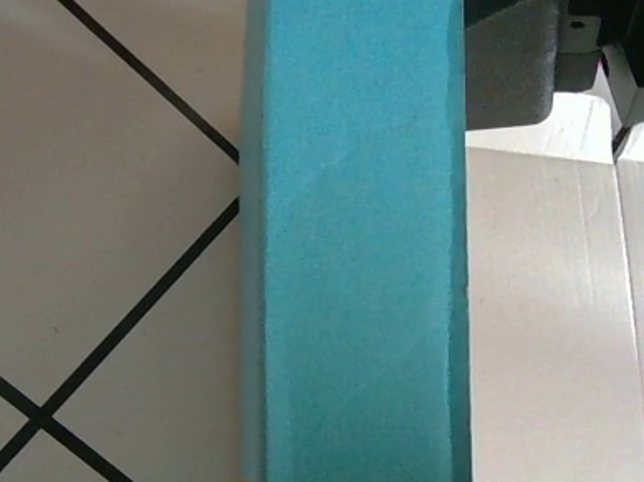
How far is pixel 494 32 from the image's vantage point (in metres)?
0.122

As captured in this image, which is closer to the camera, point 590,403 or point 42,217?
point 42,217

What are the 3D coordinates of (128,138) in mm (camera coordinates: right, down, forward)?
(-61, -32, 211)

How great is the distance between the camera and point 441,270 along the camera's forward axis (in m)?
0.077

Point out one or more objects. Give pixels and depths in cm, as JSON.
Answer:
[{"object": "upright teal wall", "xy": [355, 207], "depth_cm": 7.8}]

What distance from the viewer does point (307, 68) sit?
3.19 inches

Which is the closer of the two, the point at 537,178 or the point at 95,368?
the point at 95,368

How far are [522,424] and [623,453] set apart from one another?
0.048 m

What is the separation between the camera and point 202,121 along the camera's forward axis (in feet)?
0.723

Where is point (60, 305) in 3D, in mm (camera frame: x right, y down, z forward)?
(-76, 19, 192)

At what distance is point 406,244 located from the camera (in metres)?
0.077

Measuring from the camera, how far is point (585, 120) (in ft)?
0.915

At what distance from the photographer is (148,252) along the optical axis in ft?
0.669

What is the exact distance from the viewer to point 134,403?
19.2 cm

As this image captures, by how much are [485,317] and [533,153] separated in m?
0.074

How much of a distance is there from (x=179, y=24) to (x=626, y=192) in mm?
193

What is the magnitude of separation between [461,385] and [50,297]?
0.494 feet

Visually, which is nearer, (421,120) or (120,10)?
(421,120)
